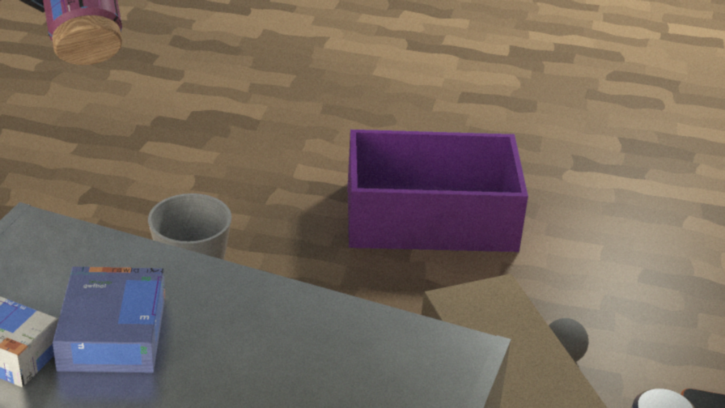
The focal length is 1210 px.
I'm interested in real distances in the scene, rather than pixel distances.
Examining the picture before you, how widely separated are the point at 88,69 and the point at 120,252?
2.351 feet

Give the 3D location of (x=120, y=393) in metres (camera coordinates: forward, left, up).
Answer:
(0.847, 0.169, -0.132)

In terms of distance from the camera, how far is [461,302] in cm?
118.7

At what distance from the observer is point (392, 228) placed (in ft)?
4.369

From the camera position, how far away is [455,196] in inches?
51.47

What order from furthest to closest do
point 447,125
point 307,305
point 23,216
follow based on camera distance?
1. point 447,125
2. point 23,216
3. point 307,305

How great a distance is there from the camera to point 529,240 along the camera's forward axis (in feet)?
4.503

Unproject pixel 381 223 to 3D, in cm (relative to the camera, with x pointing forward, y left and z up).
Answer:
(132.7, -2.1, -2.2)

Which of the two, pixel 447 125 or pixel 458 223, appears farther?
pixel 447 125

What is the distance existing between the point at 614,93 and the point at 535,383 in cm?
65.6

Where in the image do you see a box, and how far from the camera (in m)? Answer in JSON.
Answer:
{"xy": [110, 320], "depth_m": 0.864}

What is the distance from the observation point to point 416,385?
86.7 centimetres

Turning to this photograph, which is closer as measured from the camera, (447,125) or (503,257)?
(503,257)

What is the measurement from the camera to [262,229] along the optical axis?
4.480ft

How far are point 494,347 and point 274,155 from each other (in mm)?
641

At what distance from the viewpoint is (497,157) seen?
1.420m

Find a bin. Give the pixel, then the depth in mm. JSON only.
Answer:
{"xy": [435, 209], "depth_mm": 1317}

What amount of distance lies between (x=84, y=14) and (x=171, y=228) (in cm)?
25.9

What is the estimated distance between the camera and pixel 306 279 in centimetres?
129.8

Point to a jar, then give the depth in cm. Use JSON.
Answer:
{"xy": [84, 29], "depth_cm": 112.4}
